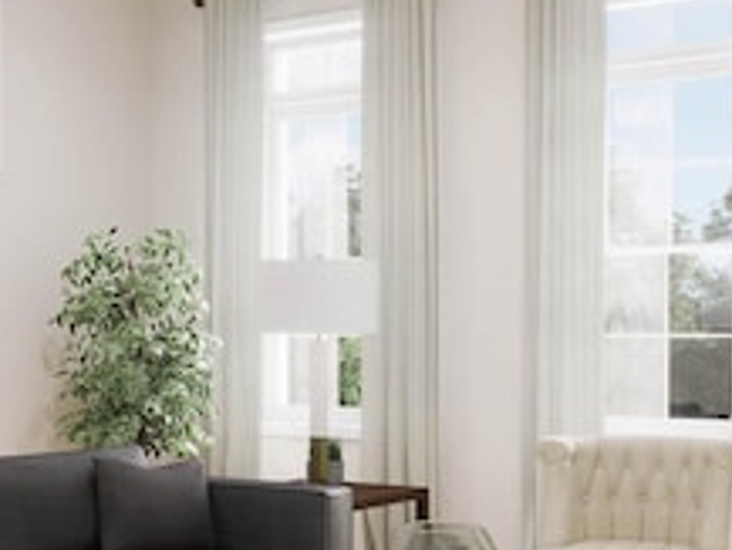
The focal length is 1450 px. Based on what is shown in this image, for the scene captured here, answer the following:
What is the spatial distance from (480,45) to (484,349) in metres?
1.27

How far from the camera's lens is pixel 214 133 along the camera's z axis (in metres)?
6.83

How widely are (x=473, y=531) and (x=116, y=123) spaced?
4097 mm

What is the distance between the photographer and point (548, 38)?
5905 mm

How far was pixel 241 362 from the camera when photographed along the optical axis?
6709 mm

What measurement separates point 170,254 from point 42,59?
1063mm

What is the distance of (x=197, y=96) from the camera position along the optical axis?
23.0 ft

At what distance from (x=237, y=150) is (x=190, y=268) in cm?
63

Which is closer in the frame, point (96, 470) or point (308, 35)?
point (96, 470)

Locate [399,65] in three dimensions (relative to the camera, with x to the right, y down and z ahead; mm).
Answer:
(142, -891, 6271)

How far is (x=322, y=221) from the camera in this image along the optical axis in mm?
6729

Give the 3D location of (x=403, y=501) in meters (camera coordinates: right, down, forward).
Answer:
(0.15, 0.90, 5.77)

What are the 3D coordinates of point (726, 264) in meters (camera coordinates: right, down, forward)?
(1.41, -0.04, 5.71)

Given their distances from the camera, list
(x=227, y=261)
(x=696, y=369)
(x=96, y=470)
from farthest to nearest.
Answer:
(x=227, y=261) > (x=696, y=369) > (x=96, y=470)

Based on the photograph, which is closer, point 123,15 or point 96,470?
point 96,470

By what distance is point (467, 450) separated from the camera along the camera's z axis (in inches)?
240

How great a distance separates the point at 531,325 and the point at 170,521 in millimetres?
1886

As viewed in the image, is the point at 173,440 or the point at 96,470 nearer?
the point at 96,470

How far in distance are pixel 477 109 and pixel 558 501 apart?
6.16 ft

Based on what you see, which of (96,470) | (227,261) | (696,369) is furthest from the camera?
(227,261)

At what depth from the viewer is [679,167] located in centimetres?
582

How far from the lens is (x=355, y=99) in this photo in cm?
661

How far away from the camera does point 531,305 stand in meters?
5.90
